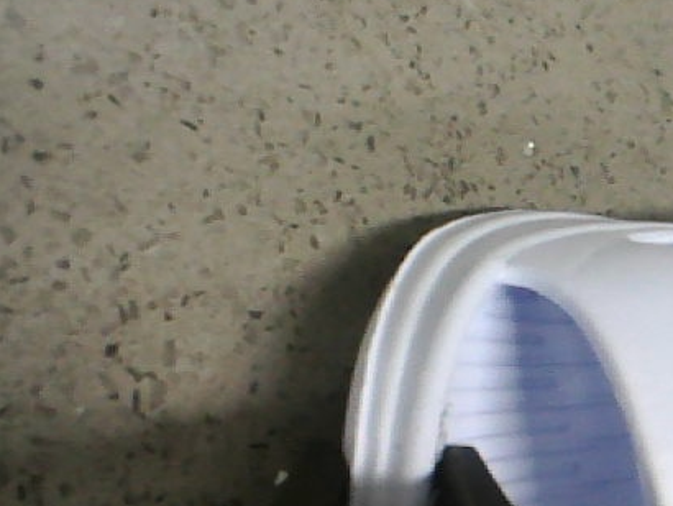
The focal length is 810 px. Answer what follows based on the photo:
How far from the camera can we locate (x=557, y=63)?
195 millimetres

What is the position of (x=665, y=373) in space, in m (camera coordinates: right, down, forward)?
(0.050, 0.018, 0.121)

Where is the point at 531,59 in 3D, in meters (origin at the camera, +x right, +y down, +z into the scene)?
(0.046, -0.046, 0.190)

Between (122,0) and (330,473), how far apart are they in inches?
3.49

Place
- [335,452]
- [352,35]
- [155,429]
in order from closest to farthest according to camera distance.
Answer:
[335,452], [155,429], [352,35]

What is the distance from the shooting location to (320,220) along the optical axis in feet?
0.498

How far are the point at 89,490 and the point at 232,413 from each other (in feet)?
0.081

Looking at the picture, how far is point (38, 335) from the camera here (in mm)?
123

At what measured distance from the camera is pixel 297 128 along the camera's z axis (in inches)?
6.05

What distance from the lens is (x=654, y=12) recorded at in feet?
0.719

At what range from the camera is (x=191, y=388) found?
13.3 centimetres

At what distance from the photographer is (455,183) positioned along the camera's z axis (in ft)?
0.559

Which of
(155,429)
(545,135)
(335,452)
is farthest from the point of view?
(545,135)

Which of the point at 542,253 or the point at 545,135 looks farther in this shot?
the point at 545,135

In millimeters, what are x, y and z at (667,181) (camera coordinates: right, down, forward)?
(86, -19, 207)

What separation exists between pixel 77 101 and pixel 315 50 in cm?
4.8

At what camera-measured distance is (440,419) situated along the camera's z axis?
0.108 metres

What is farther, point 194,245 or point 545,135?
point 545,135

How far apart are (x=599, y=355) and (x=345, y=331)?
47mm

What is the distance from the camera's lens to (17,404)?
0.393 feet

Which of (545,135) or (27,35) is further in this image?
(545,135)

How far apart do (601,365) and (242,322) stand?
0.062m
